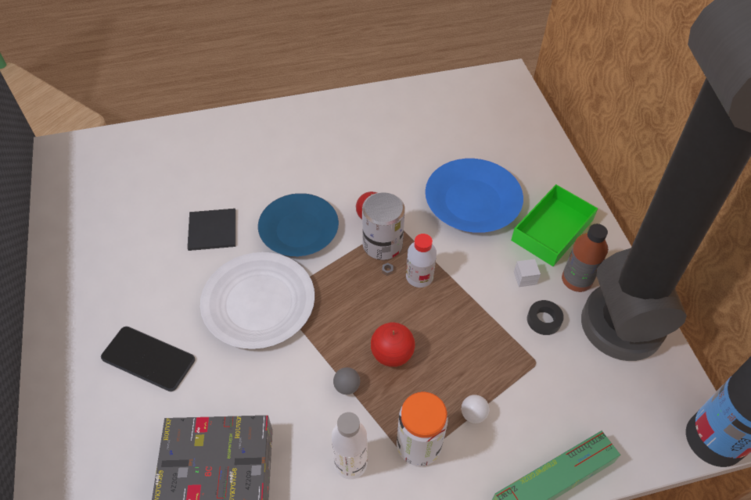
1. Is the ball at x=346, y=380 less than 160 cm away from where the picture was taken?
Yes.
2. Depth of point x=685, y=291 from the viewer? Tell me briefly.
Maybe 122.6 cm.
3. Where along the depth axis is point x=686, y=44, counting from the camera? Tell me briefly.
Maybe 109.2 cm.
4. please estimate depth for the plate at x=256, y=300
Answer in a sentence.
That's 119.8 cm.
5. Determine the distance from the can at x=382, y=225 to the ball at x=346, y=380. Answer in a sentence.
My estimate is 27.1 cm.
6. how much behind the can at x=382, y=225 is point x=468, y=3
Tell me briefly.
165.0 cm, approximately.
7. What distance separates point x=73, y=423 from the camera? Tell me briefly.
Depth: 107.0 cm.
